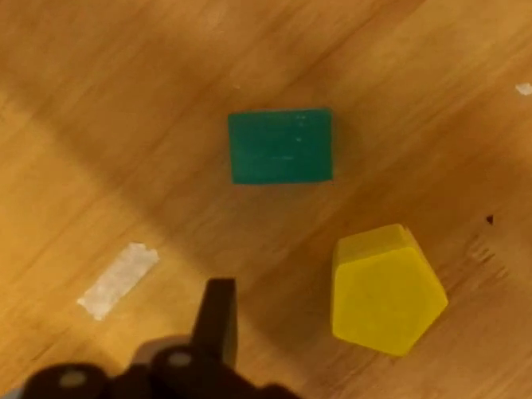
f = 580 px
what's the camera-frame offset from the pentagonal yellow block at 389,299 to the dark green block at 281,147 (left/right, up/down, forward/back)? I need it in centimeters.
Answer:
left by 3.6 cm, up by 5.0 cm, back by 0.3 cm
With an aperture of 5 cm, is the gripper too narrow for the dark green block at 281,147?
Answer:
nope
